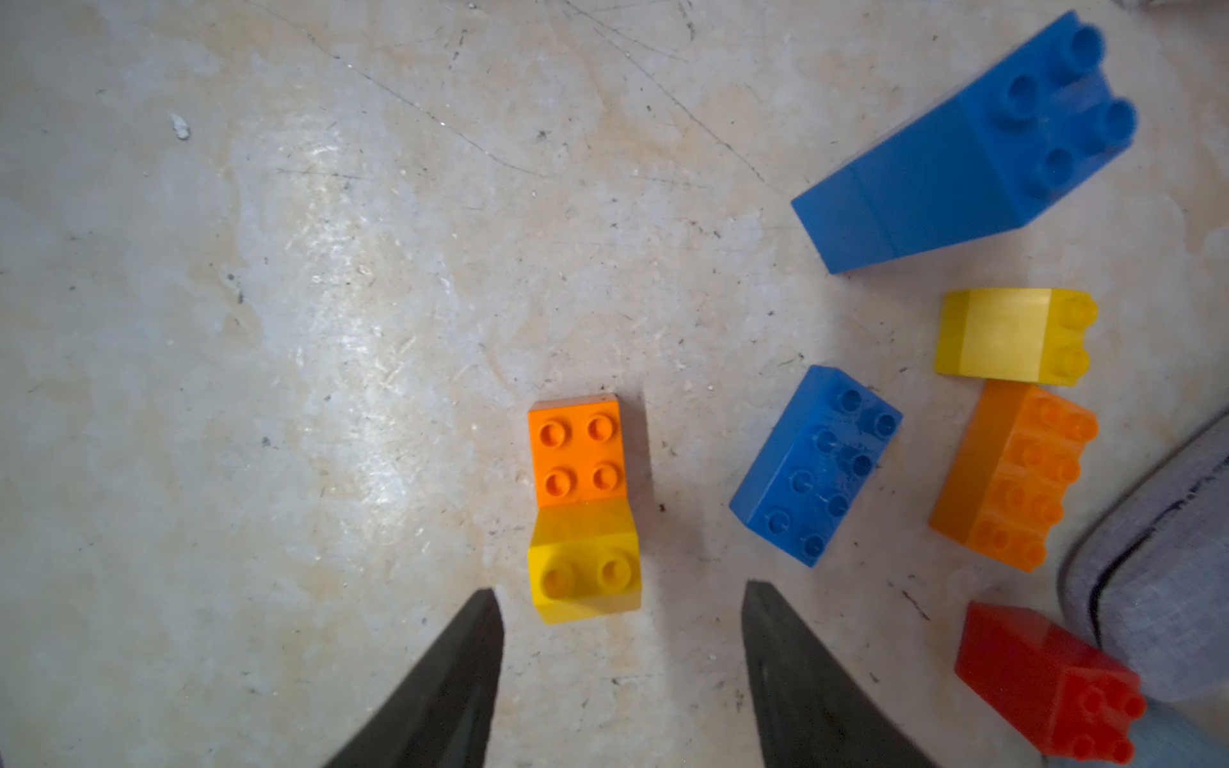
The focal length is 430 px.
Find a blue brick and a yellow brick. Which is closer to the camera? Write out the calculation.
Blue brick: at (834, 430), depth ≈ 16.0 cm
Yellow brick: at (586, 545), depth ≈ 12.8 cm
Depths: 12.8 < 16.0
Closer to the camera: yellow brick
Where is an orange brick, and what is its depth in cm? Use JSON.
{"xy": [1030, 433], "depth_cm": 16.7}
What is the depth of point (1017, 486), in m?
0.167
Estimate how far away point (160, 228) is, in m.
0.153
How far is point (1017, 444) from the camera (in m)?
0.167
